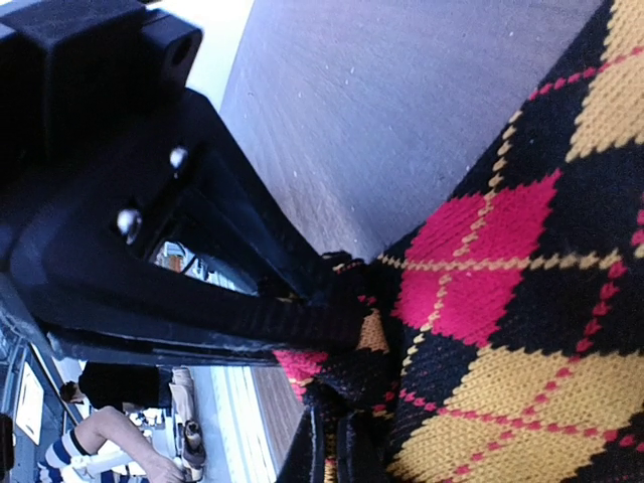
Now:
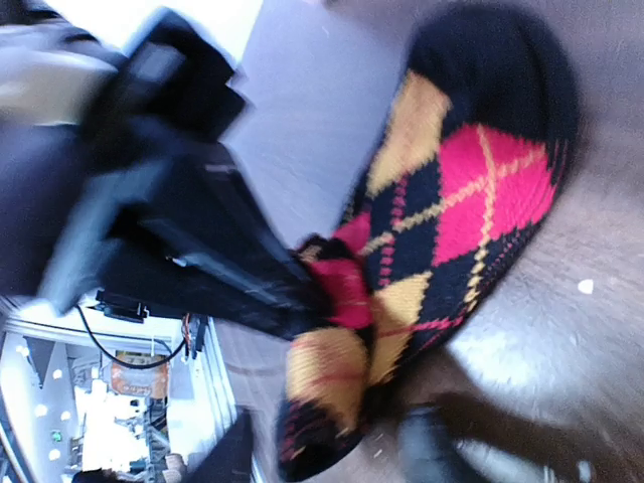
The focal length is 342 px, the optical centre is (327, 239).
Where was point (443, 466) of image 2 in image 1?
on the gripper
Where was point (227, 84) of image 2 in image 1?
moved
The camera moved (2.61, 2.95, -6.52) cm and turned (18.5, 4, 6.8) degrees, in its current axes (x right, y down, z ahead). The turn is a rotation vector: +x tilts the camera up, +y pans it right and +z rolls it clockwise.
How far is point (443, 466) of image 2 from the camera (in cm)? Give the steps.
Match in image 1: it moves with the camera, so can't triangulate
Depth by eye ≈ 5.9 cm
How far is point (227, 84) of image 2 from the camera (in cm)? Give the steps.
Match in image 1: it moved, so can't triangulate
Depth by eye ≈ 10.9 cm
